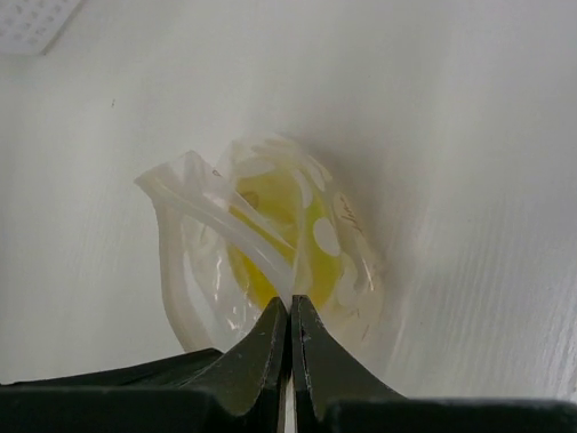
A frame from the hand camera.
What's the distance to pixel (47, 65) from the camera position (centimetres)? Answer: It's about 36.8 centimetres away.
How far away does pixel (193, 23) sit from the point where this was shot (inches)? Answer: About 12.3 inches from the camera.
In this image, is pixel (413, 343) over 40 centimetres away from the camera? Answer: no
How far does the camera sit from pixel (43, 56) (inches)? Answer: Somewhere near 14.6 inches.
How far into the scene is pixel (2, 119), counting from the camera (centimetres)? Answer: Its depth is about 38.6 centimetres.
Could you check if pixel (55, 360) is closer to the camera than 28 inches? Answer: yes
